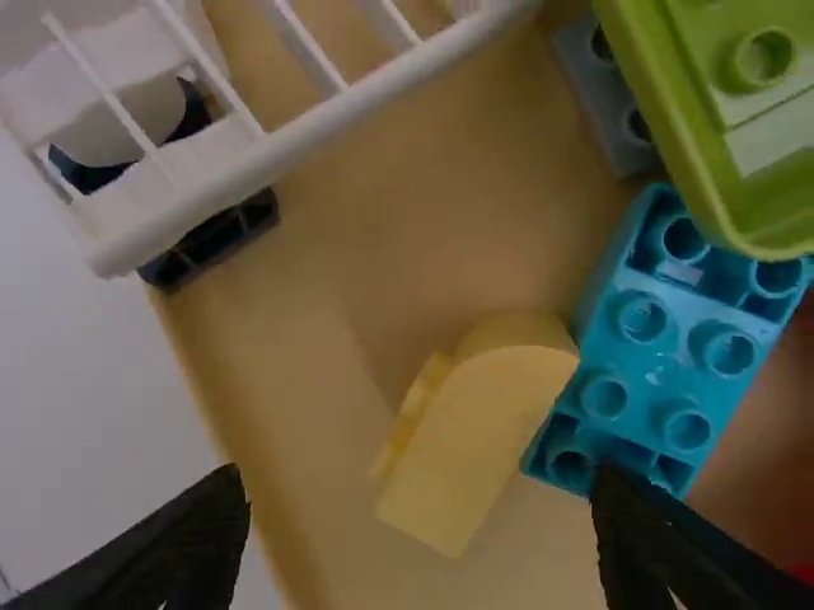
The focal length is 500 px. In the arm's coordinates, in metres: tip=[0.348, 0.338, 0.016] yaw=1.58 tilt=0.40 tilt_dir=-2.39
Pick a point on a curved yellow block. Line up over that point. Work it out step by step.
Curved yellow block: at (473, 439)
Spot straight below the gripper: (428, 475)
Offset right in the picture: about 0.009 m
Offset up in the picture: about 0.009 m
Picture right, in the arm's axes = (cos(yaw), sin(yaw)) = (cos(1.58), sin(1.58)) = (-0.009, 1.000)
Picture up, in the arm's axes = (-sin(yaw), cos(yaw)) = (-1.000, -0.009)
Move = offset right * picture right + offset up * picture up = 0.009 * (-0.009, 1.000) + 0.009 * (-1.000, -0.009) = (-0.009, 0.009) m
Goal = tip + move = (0.348, 0.338) + (-0.009, 0.009) = (0.339, 0.347) m
Distance to move = sqrt((-0.009)^2 + 0.009^2) = 0.013 m
Lined up already (within 0.02 m)? 0.013 < 0.02, so yes
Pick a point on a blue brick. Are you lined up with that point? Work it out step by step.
Blue brick: at (673, 345)
Spot straight below the gripper: (428, 475)
Offset right in the picture: about 0.046 m
Offset up in the picture: about 0.027 m
Picture right, in the arm's axes = (cos(yaw), sin(yaw)) = (cos(1.58), sin(1.58)) = (-0.009, 1.000)
Picture up, in the arm's axes = (-sin(yaw), cos(yaw)) = (-1.000, -0.009)
Move = offset right * picture right + offset up * picture up = 0.046 * (-0.009, 1.000) + 0.027 * (-1.000, -0.009) = (-0.027, 0.046) m
Goal = tip + move = (0.348, 0.338) + (-0.027, 0.046) = (0.321, 0.384) m
Distance to move = sqrt((-0.027)^2 + 0.046^2) = 0.053 m
Lined up (within 0.02 m)? 0.053 >= 0.02, so no
